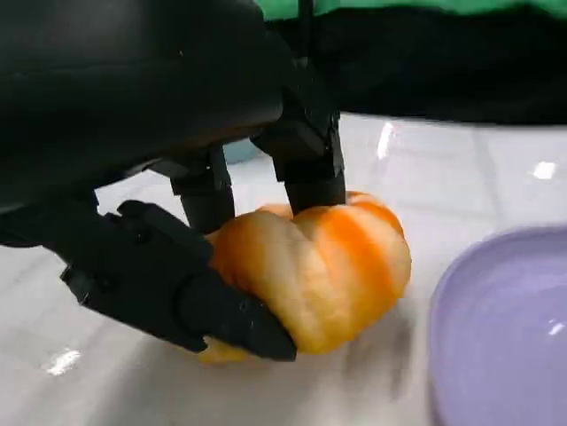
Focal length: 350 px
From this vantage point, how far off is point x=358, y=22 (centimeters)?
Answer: ~52.7 centimeters
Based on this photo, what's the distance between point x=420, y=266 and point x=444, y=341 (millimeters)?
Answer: ~56 millimeters
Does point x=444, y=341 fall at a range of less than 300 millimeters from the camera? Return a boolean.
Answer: true
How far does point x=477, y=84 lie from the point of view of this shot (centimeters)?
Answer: ~54.1 centimeters
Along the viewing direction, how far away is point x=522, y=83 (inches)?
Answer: ~20.7 inches
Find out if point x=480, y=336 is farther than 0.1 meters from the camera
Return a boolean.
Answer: true
